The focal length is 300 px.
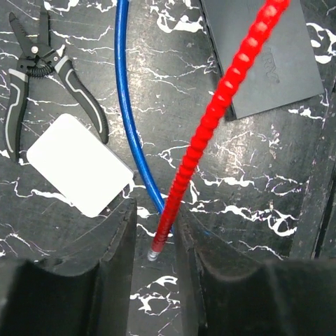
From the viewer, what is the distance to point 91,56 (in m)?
0.342

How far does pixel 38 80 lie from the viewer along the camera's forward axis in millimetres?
341

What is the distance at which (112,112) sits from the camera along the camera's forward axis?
0.346 metres

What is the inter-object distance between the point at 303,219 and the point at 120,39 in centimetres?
29.5

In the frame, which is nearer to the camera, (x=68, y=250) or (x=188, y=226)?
(x=68, y=250)

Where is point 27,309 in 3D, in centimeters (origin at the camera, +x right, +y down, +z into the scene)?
(-1.8, 1.8, 3.8)

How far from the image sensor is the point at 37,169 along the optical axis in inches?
12.72

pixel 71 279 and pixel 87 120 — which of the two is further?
pixel 87 120

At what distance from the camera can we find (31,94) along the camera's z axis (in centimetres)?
34.2

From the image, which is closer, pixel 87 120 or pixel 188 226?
pixel 188 226

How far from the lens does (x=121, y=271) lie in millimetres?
102

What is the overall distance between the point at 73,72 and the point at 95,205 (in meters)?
0.150

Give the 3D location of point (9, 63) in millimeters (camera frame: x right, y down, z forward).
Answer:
(-181, -120, 339)

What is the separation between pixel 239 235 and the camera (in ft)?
1.178

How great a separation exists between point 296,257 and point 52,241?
28.9cm

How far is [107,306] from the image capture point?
0.075 meters

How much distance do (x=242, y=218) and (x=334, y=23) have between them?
24.6 cm
